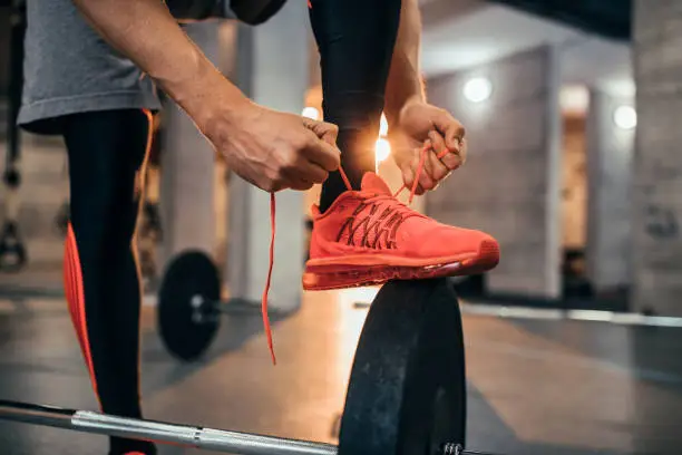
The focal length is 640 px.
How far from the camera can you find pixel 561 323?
9.91ft

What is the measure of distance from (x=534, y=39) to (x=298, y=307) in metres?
3.19

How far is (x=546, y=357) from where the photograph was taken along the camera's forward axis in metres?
2.12

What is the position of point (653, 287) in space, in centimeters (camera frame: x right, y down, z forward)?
(164, 31, 337)

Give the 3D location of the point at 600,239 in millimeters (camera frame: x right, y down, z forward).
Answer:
(2714, 123, 6711)

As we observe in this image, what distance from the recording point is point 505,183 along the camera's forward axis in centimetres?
566

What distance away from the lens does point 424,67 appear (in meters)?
5.87

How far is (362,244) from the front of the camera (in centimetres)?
71

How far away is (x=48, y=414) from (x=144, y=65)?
0.46m

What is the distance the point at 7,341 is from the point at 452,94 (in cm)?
462

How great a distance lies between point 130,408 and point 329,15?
1.93 ft

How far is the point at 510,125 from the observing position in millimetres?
5578

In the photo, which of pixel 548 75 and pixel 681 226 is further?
pixel 548 75

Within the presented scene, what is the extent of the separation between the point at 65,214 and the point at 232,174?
95.0 inches

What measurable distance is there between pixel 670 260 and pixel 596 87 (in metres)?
3.90

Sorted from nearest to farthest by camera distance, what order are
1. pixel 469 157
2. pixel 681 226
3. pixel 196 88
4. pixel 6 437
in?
pixel 196 88, pixel 6 437, pixel 681 226, pixel 469 157

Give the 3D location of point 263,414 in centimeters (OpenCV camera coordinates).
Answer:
(-16, 38, 129)

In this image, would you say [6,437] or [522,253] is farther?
[522,253]

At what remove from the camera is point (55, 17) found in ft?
2.96

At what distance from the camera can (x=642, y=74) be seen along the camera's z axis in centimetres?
345

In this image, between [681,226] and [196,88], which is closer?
[196,88]

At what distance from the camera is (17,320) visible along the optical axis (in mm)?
2758

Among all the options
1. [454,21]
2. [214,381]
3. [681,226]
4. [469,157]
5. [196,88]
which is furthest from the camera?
[469,157]
